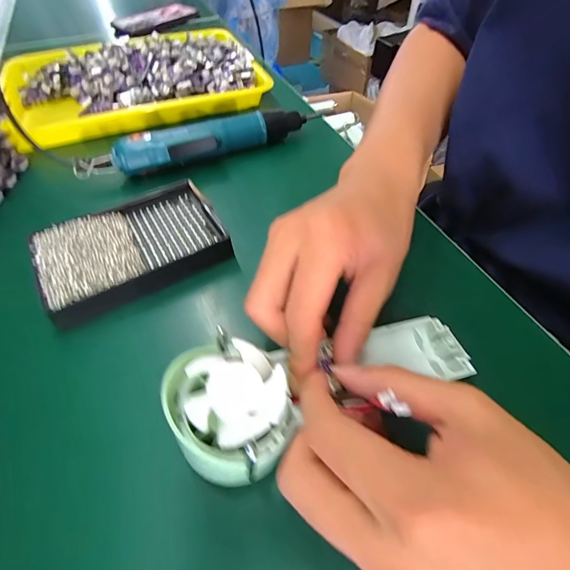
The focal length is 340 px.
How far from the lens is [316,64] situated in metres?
2.16

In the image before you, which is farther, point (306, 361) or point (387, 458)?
point (306, 361)

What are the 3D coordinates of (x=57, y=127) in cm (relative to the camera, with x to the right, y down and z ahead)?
(-25.2, -17.5, 37.4)

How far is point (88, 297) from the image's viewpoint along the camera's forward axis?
23.6 cm

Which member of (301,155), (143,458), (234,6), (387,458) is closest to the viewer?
(387,458)

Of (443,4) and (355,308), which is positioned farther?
(443,4)

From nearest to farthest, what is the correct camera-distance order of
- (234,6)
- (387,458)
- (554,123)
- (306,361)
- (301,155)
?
(387,458)
(306,361)
(554,123)
(301,155)
(234,6)

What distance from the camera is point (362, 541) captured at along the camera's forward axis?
4.56 inches

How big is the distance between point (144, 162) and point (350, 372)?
291 mm

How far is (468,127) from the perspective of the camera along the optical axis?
0.27 m

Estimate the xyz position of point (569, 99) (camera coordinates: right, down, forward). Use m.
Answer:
(0.184, -0.120, 0.218)

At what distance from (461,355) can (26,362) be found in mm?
569

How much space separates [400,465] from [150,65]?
1.655 feet

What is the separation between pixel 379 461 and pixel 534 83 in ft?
0.87

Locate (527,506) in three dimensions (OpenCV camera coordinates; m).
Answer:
(0.077, 0.071, 0.108)

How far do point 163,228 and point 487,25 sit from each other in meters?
0.28

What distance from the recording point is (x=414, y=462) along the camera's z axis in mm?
118

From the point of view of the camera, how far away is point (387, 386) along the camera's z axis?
0.510ft

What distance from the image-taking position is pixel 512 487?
11.1 centimetres

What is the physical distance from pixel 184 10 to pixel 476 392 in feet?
2.77

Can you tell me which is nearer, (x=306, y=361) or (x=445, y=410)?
(x=445, y=410)

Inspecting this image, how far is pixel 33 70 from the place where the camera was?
47.7 cm

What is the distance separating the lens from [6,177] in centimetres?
34.8
